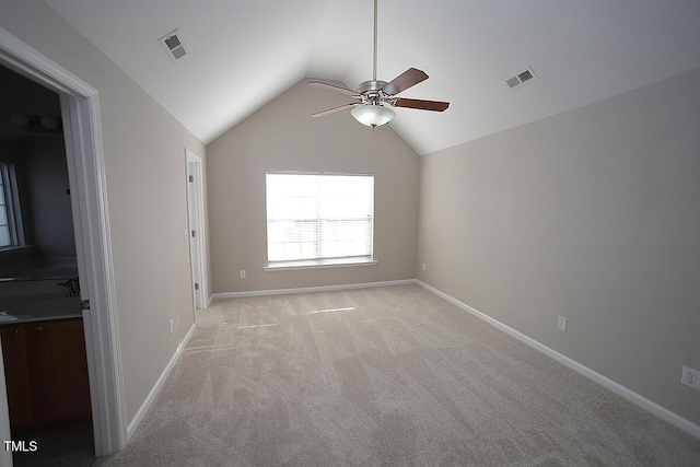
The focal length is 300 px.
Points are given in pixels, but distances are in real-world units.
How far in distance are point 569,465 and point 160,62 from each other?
349 cm

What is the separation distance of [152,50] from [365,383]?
2.77 meters

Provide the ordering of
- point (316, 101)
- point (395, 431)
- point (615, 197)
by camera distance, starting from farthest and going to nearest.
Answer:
point (316, 101) > point (615, 197) > point (395, 431)

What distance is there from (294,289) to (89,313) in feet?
10.4

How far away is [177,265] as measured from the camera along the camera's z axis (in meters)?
2.89

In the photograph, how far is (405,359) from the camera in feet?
9.23

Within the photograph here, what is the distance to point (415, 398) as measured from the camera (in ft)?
7.38

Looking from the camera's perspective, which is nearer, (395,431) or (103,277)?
(103,277)

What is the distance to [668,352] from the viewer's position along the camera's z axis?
2033mm

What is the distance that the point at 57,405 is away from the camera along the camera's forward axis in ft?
6.06

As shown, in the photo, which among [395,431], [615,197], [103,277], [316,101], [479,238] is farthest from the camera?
[316,101]

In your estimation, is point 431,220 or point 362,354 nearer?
point 362,354

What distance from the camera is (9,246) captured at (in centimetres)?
227

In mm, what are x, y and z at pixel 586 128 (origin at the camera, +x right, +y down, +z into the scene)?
(1953, -866, 2482)

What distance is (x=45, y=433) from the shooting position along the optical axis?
6.20 feet

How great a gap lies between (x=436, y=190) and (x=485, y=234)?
121 centimetres

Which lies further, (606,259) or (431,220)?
(431,220)

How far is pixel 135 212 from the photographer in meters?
2.01

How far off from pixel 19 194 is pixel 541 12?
405 centimetres

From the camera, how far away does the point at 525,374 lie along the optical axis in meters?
2.57

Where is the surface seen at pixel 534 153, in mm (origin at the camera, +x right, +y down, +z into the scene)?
(1828, -792, 2986)

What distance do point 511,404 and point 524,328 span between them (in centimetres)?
122

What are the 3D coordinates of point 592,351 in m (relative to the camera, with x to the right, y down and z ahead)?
(2.03, 0.99, 2.52)
